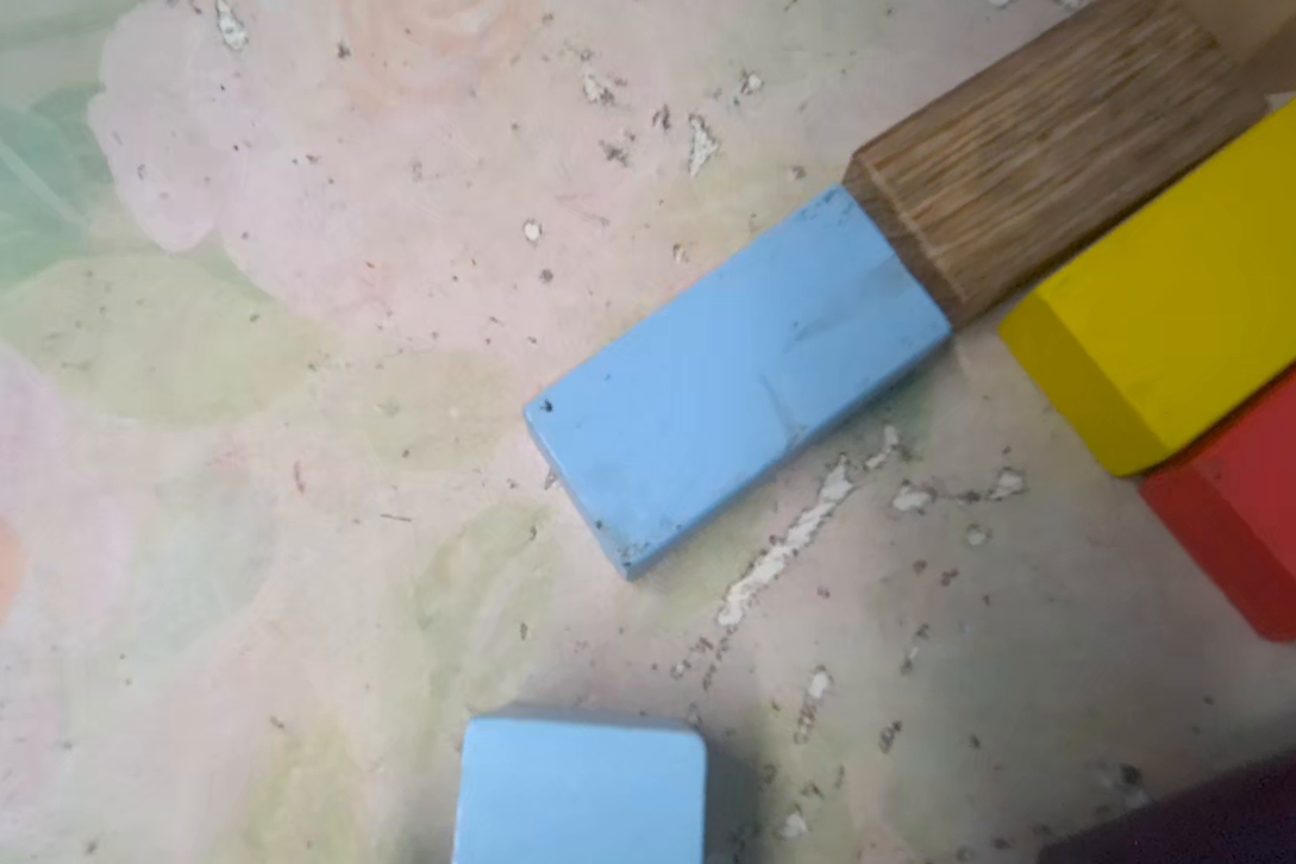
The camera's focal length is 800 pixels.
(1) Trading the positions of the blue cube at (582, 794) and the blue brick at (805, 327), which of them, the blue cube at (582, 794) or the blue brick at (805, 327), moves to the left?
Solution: The blue brick.
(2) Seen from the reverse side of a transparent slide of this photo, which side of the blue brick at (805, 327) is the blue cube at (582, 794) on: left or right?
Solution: Right.
